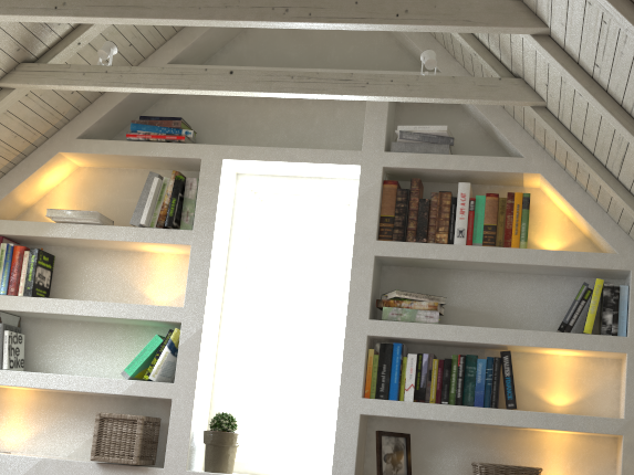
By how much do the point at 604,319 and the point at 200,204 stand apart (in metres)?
1.76

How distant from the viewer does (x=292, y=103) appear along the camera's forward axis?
447cm

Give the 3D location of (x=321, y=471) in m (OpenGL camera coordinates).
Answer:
(0.02, -0.98, -4.05)

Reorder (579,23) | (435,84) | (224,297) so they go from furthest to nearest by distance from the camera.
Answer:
(224,297)
(435,84)
(579,23)

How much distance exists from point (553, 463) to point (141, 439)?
1.69 meters

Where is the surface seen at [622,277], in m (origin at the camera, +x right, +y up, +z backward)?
(1.26, -0.17, -3.93)

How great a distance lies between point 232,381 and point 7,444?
3.39ft

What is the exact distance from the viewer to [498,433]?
3.93 meters

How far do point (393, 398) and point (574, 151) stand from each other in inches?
48.3

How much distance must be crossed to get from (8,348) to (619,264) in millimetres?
2599

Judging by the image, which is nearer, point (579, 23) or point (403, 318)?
point (579, 23)

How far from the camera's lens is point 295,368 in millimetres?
4343

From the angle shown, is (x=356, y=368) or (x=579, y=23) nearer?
(x=579, y=23)

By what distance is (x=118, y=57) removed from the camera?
4306 mm

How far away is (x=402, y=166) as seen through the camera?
160 inches

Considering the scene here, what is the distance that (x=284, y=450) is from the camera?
4270 mm

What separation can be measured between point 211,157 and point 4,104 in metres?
0.84

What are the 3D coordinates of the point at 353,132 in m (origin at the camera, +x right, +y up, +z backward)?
(0.17, 0.47, -4.37)

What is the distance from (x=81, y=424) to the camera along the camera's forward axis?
433 centimetres

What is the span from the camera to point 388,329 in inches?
155

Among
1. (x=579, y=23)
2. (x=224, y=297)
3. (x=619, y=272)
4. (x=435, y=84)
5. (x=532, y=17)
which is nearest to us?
(x=579, y=23)

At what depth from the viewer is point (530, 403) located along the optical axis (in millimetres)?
3934
